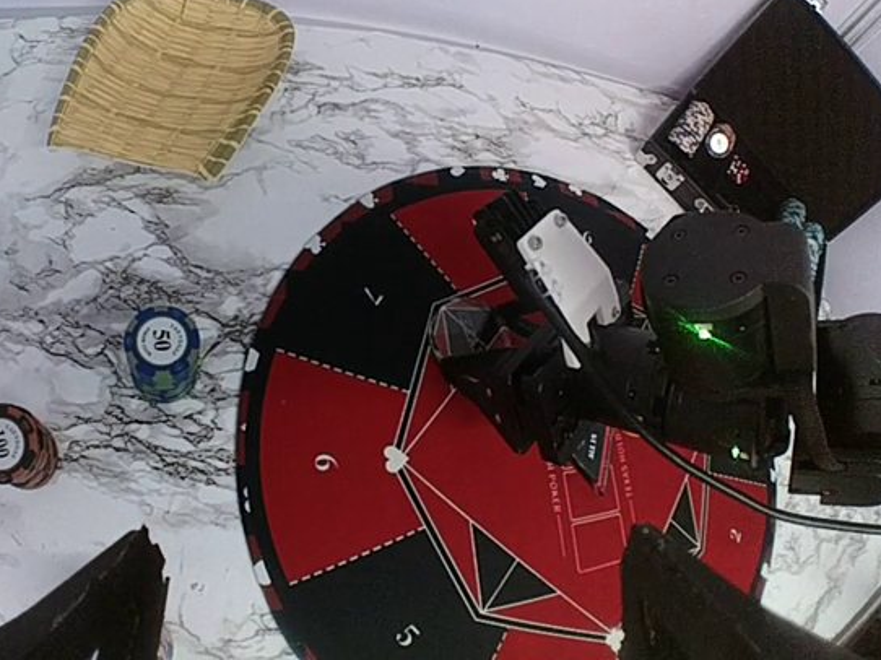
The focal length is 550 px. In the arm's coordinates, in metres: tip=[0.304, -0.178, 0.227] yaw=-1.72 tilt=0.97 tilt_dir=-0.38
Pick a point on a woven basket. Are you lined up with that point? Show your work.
Woven basket: at (177, 67)
Spot straight below the gripper: (266, 557)
Gap right in the picture: about -0.112 m
Gap up in the picture: about 0.358 m
Picture right, in the arm's axes = (cos(yaw), sin(yaw)) = (cos(-1.72), sin(-1.72)) = (-0.149, -0.989)
Picture up, in the arm's axes = (-sin(yaw), cos(yaw)) = (0.989, -0.149)
Move = gap right * picture right + gap up * picture up = -0.112 * (-0.149, -0.989) + 0.358 * (0.989, -0.149) = (0.371, 0.057) m
Goal = tip + move = (0.304, -0.178) + (0.371, 0.057) = (0.675, -0.121) m
Length of the move = sqrt(0.371^2 + 0.057^2) = 0.375 m
Lined up (within 0.02 m)? 0.375 >= 0.02, so no
